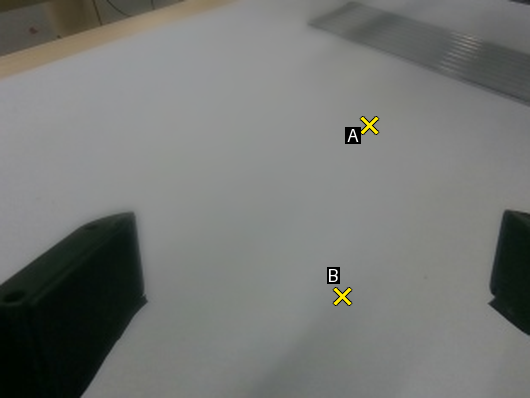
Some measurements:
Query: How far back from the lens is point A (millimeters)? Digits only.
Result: 274
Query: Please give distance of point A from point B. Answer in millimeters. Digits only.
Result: 148
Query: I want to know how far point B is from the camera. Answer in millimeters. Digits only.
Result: 176
